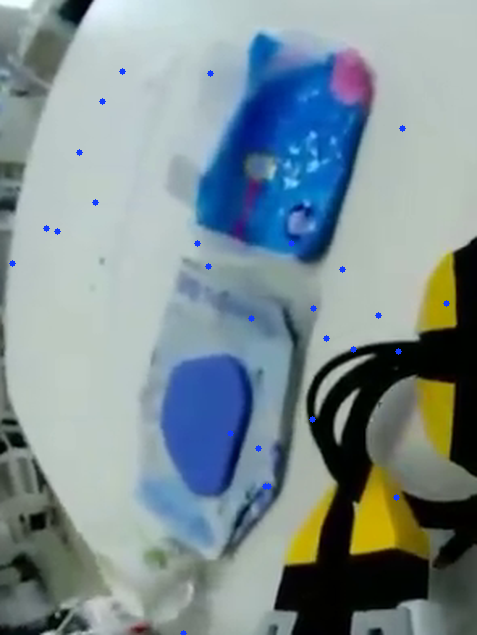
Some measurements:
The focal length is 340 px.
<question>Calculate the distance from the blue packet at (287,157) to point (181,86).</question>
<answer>roughly 17.2 centimeters</answer>
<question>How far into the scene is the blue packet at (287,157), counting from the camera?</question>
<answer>The camera is 17.8 centimeters from the blue packet at (287,157).</answer>
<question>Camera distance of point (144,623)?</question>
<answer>Roughly 21.7 centimeters.</answer>
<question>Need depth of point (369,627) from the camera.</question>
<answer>The depth is 6.8 centimeters.</answer>
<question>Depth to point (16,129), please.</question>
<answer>200.7 centimeters.</answer>
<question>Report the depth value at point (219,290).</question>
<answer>It's about 19.9 centimeters away.</answer>
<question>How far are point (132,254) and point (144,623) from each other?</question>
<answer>Just about 34.9 centimeters.</answer>
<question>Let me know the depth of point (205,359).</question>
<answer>It's roughly 22.2 centimeters from the lens.</answer>
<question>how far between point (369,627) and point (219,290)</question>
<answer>Somewhere around 17.9 centimeters.</answer>
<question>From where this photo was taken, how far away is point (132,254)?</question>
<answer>Maybe 30.3 centimeters.</answer>
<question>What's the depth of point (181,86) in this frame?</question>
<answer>About 26.3 centimeters from the camera.</answer>
